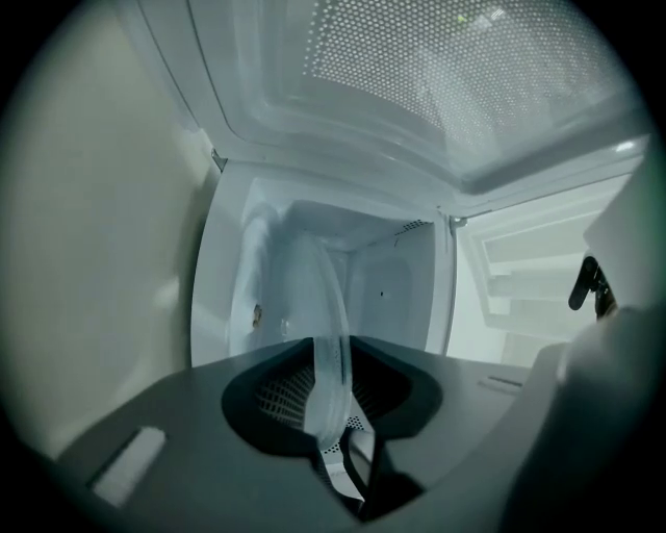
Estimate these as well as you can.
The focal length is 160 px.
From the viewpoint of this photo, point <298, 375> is 3.2 inches away.
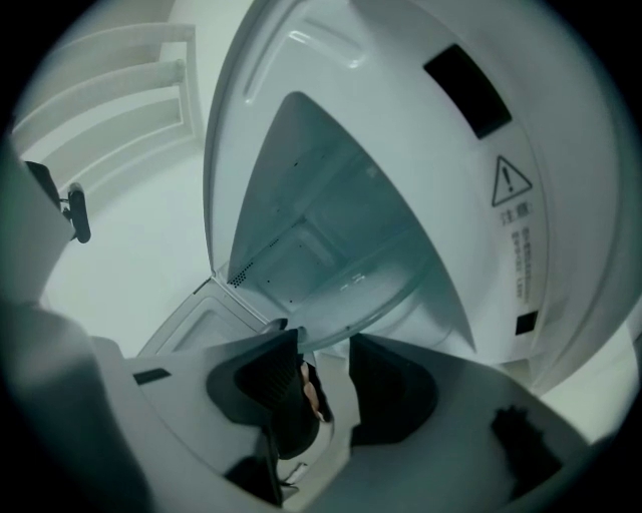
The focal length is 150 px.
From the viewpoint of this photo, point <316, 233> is 15.5 inches away.
